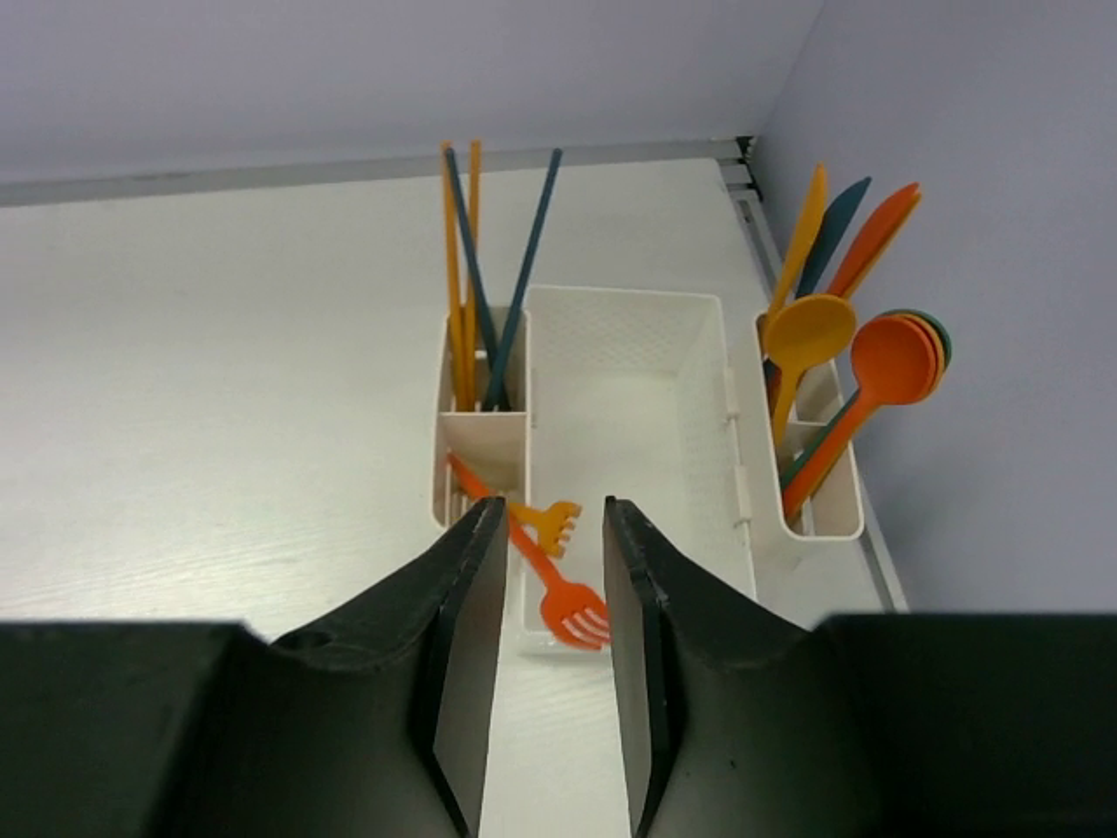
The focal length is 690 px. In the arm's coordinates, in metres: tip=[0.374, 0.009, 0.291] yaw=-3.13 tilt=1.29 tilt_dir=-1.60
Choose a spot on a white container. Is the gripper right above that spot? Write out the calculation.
White container: pixel (637, 409)
Going straight down, the gripper lands at: (499, 652)
Gap right in the image ≈ 0.093 m
Gap up in the image ≈ 0.163 m
Image right, in the arm's axes = (cos(yaw), sin(yaw)) = (cos(-3.13), sin(-3.13)) = (-1.000, -0.012)
Image up, in the arm's axes = (-sin(yaw), cos(yaw)) = (0.012, -1.000)
Move = gap right × image right + gap up × image up = 0.093 × (-1.000, -0.012) + 0.163 × (0.012, -1.000) = (-0.091, -0.164) m
Goal = tip + move = (0.374, 0.009) + (-0.091, -0.164) = (0.283, -0.155) m
Length of the move = √((-0.091)² + (-0.164)²) = 0.188 m
Lined up (within 0.02 m)? 0.188 ≥ 0.02, so no
